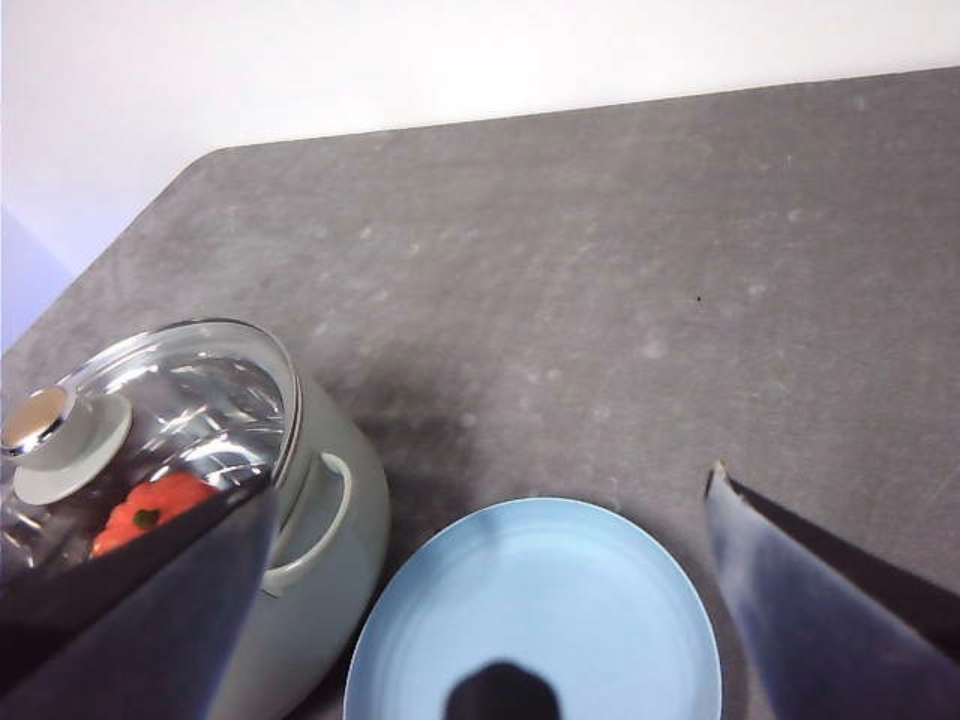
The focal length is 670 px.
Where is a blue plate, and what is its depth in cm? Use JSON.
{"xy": [548, 585], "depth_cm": 40.0}
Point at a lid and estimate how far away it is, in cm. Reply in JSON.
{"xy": [195, 396], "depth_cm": 46.9}
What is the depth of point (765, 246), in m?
0.521
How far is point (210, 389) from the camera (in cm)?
46.4
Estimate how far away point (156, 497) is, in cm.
40.0
